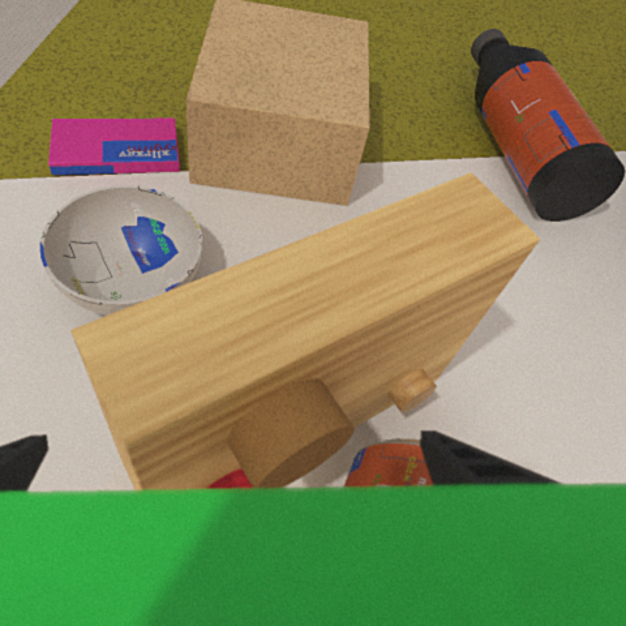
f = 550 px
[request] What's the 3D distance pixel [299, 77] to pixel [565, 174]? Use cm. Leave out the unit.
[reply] 19.3
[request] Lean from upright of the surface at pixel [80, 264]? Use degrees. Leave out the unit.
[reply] 51
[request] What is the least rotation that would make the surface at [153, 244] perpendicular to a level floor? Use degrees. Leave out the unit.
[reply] 55
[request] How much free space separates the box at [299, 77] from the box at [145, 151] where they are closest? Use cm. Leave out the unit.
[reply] 0.9
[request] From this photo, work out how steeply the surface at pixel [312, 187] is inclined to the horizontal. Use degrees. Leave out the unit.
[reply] 90
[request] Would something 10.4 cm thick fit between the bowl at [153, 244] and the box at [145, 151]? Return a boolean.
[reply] False
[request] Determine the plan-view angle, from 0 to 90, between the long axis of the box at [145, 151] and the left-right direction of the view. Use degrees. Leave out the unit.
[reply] 11
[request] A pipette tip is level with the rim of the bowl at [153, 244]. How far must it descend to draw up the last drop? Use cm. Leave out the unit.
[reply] 3.3
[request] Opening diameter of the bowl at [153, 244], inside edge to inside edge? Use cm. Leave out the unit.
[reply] 8.4
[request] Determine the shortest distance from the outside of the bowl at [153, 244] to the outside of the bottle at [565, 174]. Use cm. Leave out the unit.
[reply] 24.1
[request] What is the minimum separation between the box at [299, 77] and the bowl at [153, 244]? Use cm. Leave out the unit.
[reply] 4.8
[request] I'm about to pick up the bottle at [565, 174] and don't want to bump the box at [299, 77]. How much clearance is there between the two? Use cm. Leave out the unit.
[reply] 10.2
